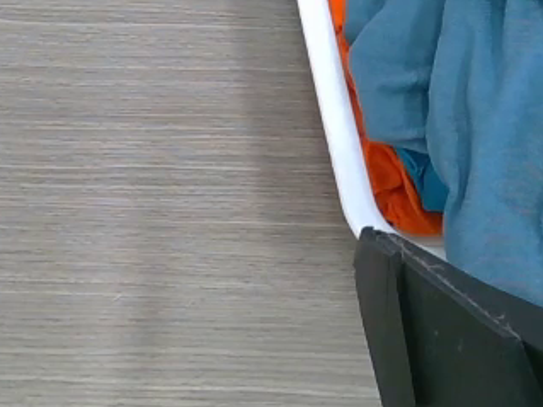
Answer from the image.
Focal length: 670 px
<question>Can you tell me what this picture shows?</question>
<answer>A white container holding blue, teal and orange fabric sits on a wood-grain surface, with a black gripper part at the lower right.</answer>
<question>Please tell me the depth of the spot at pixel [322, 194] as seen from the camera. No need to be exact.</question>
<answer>approximately 0.39 m</answer>
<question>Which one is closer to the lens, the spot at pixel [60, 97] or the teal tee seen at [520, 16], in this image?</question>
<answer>the teal tee seen at [520, 16]</answer>
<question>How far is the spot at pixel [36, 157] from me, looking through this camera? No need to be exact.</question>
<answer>approximately 0.38 m</answer>
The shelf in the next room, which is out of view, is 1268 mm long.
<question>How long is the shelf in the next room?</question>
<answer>The shelf in the next room is 1268 mm long.</answer>
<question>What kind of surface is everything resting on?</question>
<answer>A grey-brown wood-grain surface</answer>
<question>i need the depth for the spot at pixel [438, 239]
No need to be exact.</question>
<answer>approximately 0.32 m</answer>
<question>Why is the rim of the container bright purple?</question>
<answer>The container's rim is white, not purple.</answer>
